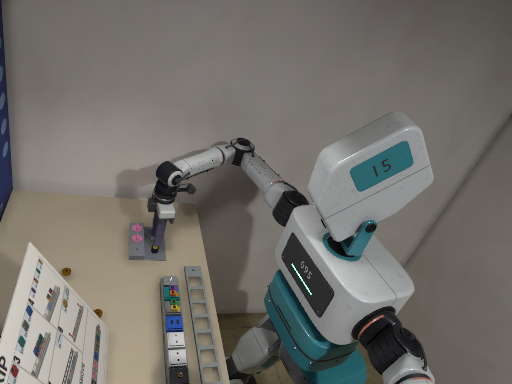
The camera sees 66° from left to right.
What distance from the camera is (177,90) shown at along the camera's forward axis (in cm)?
135.4

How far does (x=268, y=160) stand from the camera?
64.12 inches

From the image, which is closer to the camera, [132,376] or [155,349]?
[132,376]

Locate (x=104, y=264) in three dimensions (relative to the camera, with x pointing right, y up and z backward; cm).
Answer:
(-47.3, -22.6, -123.5)

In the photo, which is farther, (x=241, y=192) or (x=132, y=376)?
(x=241, y=192)

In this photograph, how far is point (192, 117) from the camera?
1.429 metres

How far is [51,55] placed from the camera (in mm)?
1194

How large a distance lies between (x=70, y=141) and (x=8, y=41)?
35.5 cm

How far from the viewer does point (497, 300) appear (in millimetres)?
1773

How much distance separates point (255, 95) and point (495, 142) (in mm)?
1203

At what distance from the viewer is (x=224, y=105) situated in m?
1.430

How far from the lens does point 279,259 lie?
3.526 feet

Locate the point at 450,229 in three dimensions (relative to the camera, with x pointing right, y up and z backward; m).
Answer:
(1.006, -0.194, -2.044)

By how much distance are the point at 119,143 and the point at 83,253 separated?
16.24 inches

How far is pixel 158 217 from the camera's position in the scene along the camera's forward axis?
118.4cm

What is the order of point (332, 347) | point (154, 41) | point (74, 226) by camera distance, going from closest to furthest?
point (332, 347), point (154, 41), point (74, 226)

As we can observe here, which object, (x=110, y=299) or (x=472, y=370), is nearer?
(x=110, y=299)

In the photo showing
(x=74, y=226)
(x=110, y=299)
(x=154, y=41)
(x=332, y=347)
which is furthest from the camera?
(x=74, y=226)

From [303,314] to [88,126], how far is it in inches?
37.14

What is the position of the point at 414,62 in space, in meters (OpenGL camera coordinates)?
(0.605, 0.494, -1.509)

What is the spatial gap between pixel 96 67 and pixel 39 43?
0.538 feet

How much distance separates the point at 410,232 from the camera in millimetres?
2156

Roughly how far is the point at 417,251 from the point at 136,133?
1669mm
